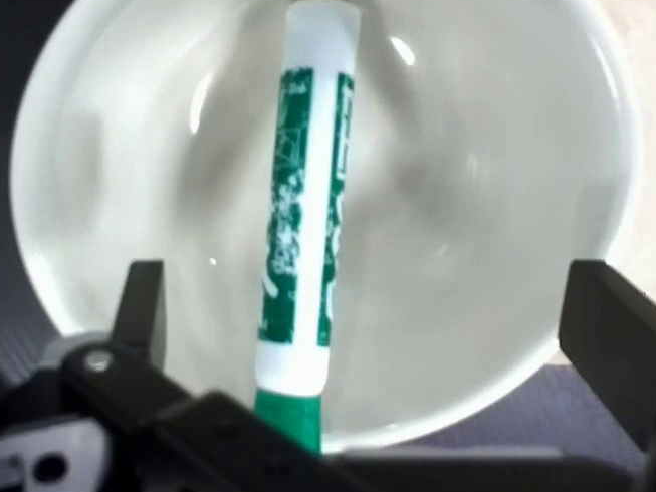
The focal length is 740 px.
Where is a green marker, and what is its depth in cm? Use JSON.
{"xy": [308, 192], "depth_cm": 16.3}
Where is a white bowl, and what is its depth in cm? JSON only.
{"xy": [497, 142], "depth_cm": 18.2}
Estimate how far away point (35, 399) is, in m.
0.114
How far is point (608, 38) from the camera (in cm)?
14.0
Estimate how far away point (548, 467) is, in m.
0.094
